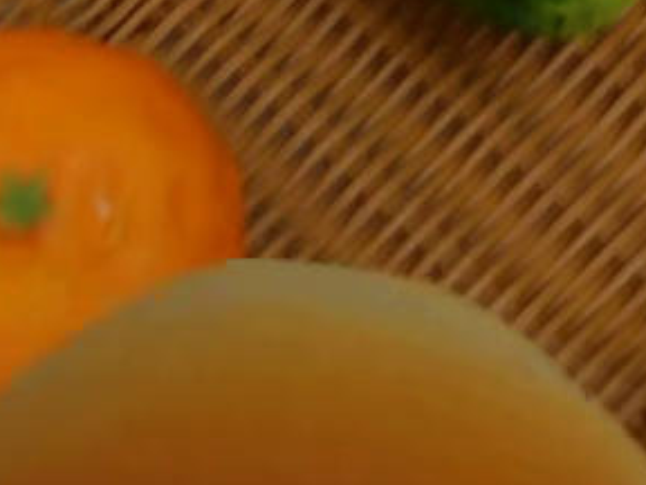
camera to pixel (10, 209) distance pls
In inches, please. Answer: The camera is 8.9 inches from pixel (10, 209).
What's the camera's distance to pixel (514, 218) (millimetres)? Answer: About 277 millimetres from the camera.
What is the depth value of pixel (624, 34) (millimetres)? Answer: Roughly 288 millimetres.
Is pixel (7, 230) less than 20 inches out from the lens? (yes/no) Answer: Yes
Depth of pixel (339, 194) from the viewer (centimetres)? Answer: About 27.7 centimetres from the camera.
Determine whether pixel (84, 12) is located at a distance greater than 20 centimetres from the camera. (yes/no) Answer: Yes
